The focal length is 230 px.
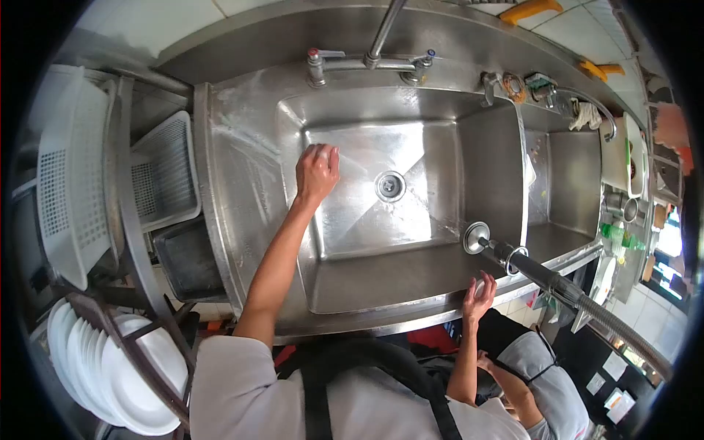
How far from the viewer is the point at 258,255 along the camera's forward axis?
18.91 inches

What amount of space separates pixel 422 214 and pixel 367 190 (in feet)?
0.777

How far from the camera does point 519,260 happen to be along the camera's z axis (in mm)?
265

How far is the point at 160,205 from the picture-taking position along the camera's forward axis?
22.28 inches

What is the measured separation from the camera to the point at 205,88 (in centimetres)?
34.8

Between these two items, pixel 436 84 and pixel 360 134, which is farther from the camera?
pixel 360 134

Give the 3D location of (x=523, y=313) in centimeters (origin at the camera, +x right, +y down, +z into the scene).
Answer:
(172.0, 90.0, 172.3)

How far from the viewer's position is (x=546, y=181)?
0.892 metres

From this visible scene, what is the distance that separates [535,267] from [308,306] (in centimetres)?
48.9

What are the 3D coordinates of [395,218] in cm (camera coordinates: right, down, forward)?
(15.2, -3.4, 87.4)

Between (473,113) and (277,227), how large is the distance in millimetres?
800

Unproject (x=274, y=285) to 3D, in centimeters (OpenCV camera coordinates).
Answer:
(-14.2, 10.1, 36.2)

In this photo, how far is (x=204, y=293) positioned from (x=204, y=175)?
545 millimetres

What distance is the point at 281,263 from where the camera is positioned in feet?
1.252

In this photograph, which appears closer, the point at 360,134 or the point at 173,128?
the point at 173,128

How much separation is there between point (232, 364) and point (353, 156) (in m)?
0.759

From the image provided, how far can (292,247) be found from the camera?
40.7 centimetres

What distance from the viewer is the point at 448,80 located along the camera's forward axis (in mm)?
413

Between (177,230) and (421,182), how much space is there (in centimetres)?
93.6

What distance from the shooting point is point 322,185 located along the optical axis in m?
0.428
